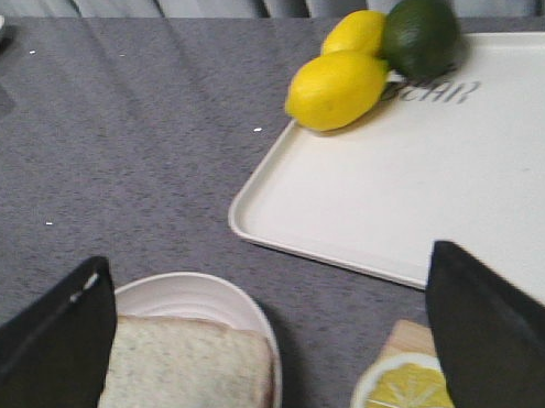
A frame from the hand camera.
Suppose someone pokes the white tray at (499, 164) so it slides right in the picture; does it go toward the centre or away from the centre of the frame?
away from the centre
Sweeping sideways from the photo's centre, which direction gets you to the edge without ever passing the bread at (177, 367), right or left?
right
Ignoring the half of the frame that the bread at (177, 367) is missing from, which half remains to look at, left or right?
left
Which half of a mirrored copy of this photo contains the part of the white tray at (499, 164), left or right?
left
